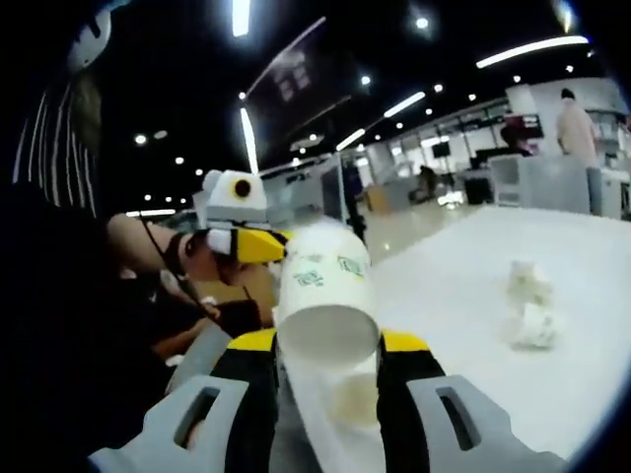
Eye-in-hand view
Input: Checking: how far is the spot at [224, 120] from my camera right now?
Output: I'd estimate 2.916 meters.
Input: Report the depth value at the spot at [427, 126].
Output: It's 4.711 meters away.
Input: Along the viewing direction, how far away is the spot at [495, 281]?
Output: Estimated at 0.371 meters.
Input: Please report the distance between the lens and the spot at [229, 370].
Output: The camera is 0.062 meters from the spot at [229, 370].
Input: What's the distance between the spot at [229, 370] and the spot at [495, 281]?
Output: 0.541 meters
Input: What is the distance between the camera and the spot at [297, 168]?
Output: Around 6.239 meters.
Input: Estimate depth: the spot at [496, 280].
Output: It's 0.372 meters away.
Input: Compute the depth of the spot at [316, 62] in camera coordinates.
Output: Its depth is about 0.476 meters.
